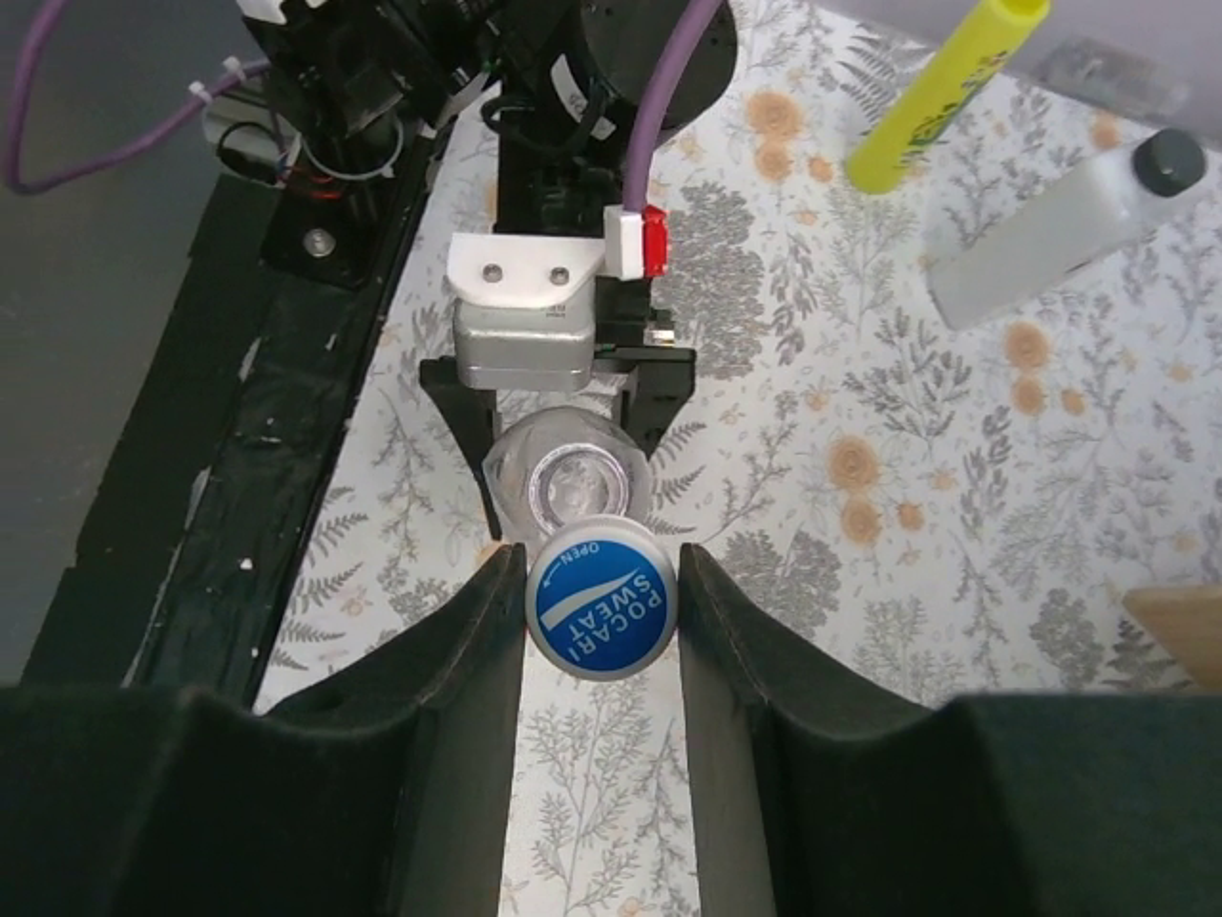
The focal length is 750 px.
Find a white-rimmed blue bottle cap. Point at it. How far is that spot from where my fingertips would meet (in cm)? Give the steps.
Where the fingertips would meet: at (604, 563), depth: about 14.9 cm
White-rimmed blue bottle cap: at (600, 587), depth: about 13.2 cm
Forward = object depth - fingertip depth = 13.2 - 14.9 = -1.7 cm
Right of the fingertips: about -0.1 cm
Down from the fingertips: about 0.2 cm
Distance = sqrt(forward^2 + right^2 + down^2) = sqrt((-1.7)^2 + (-0.1)^2 + 0.2^2) = 1.7 cm
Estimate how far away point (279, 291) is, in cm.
48.6
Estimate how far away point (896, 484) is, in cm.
53.1
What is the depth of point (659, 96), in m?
0.202
